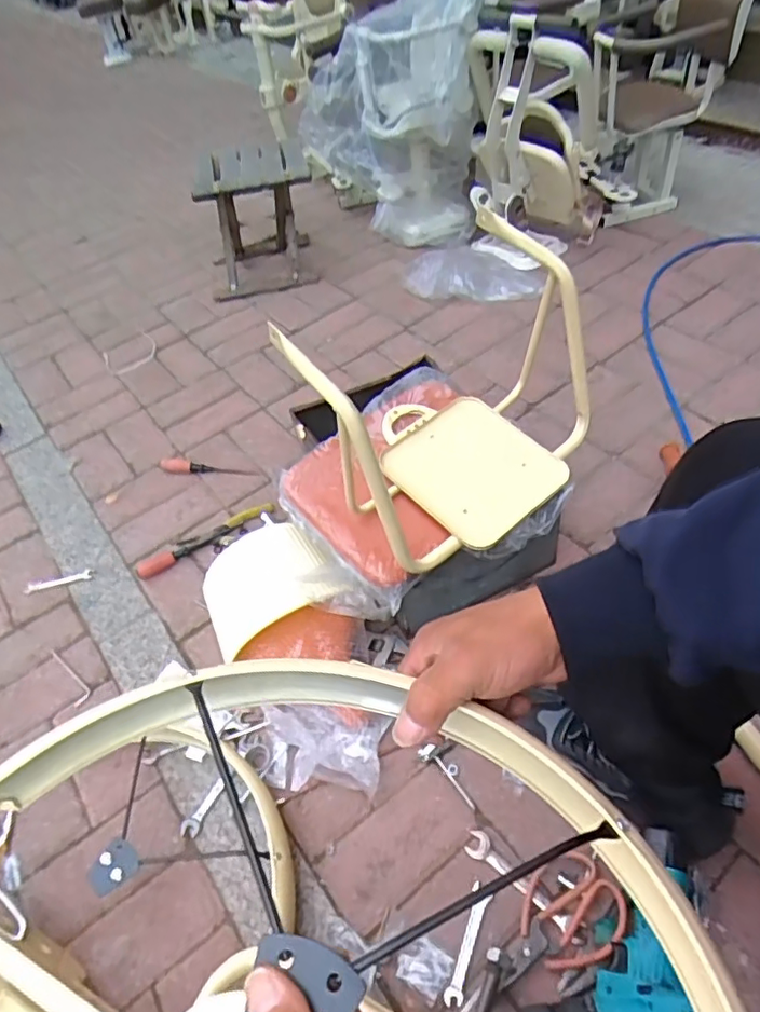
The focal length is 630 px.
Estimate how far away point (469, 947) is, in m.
0.68
